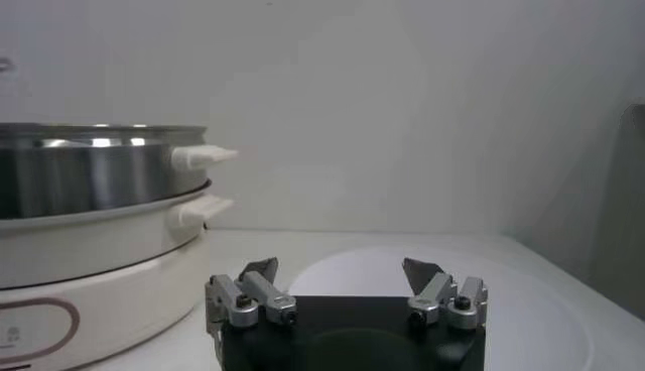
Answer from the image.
depth reading for point x=425, y=41 = 628 mm
depth reading for the steamer at pixel x=96, y=216 = 280 mm
depth reading for point x=59, y=160 = 262 mm
depth reading for point x=116, y=283 = 303 mm
depth reading for point x=616, y=198 = 672 mm
depth reading for point x=149, y=122 = 698 mm
measured depth of point x=135, y=240 = 314 mm
point x=629, y=135 observed depth = 646 mm
